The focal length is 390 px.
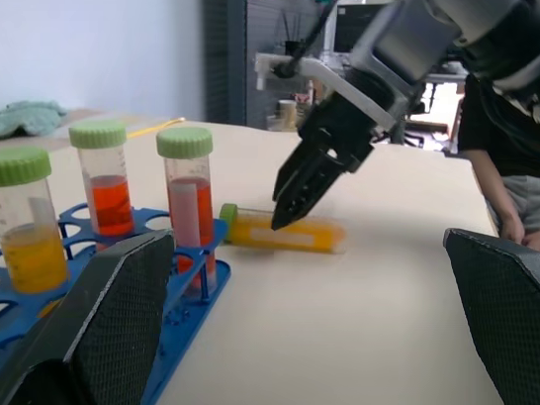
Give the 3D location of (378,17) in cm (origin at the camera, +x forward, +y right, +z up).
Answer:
(27.5, 7.6, 13.1)

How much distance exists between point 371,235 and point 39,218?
0.278m

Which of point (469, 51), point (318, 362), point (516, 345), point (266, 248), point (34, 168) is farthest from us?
point (266, 248)

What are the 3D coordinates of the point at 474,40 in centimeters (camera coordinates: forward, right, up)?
(26.1, 13.8, 11.0)

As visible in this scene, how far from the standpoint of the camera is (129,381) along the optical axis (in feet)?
0.235

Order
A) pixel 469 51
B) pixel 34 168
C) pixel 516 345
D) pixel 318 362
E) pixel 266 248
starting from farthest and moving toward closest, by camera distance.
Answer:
1. pixel 266 248
2. pixel 469 51
3. pixel 318 362
4. pixel 34 168
5. pixel 516 345

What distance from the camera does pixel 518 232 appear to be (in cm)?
98.6

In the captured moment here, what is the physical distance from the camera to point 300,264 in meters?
0.323

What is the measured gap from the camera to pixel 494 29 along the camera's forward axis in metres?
0.251

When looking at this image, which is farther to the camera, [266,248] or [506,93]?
[266,248]

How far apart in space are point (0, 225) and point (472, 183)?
1.749 feet

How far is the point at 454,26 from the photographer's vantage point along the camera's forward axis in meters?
0.255

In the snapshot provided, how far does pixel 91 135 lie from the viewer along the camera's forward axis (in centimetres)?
24.3

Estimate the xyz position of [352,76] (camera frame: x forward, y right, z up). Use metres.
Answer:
(0.274, 0.058, 0.088)

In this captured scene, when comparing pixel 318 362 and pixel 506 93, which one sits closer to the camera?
pixel 318 362

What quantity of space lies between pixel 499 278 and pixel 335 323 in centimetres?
19.4

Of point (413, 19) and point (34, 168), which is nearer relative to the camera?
point (34, 168)

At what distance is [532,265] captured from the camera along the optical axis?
0.069m

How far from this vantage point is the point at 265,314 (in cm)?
26.5

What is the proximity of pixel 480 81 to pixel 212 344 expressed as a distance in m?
0.276

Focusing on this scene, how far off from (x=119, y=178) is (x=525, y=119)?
1.052 ft

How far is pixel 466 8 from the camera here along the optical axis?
0.799ft

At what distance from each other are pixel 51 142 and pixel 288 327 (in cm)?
57.3
